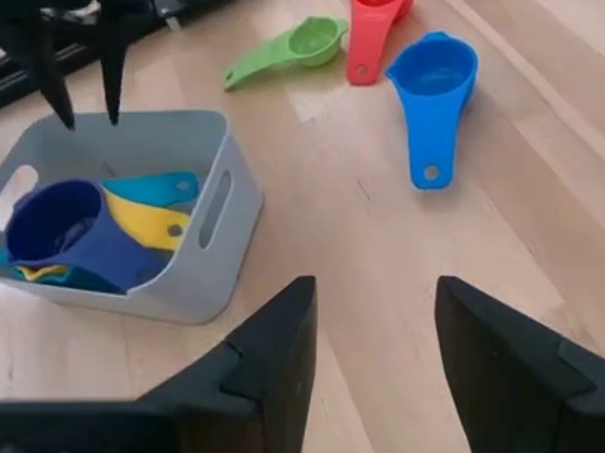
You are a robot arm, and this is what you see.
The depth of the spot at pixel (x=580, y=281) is 29 centimeters.
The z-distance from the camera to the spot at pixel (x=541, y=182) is 33 centimeters.
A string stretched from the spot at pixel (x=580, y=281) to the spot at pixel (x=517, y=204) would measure 7 centimeters.
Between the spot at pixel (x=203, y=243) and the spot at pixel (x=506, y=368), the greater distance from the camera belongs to the spot at pixel (x=203, y=243).
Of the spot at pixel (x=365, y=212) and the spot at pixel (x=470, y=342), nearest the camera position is the spot at pixel (x=470, y=342).
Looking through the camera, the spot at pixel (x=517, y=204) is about 32 centimeters away.
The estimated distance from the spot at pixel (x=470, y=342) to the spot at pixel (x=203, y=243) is 26 centimeters.
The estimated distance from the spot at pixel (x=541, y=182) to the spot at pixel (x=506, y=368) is 29 centimeters.
